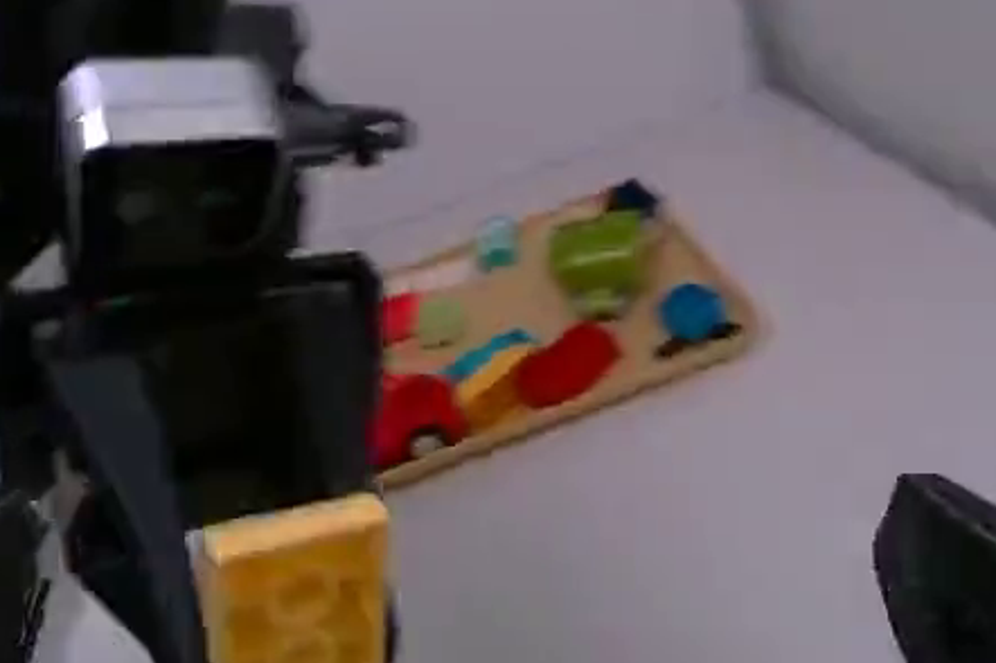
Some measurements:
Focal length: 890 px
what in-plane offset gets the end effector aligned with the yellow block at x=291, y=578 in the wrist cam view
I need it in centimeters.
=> Move the gripper 3.0 cm left and 5.2 cm down.
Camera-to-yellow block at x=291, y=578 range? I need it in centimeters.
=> The yellow block at x=291, y=578 sits about 15.3 cm away.
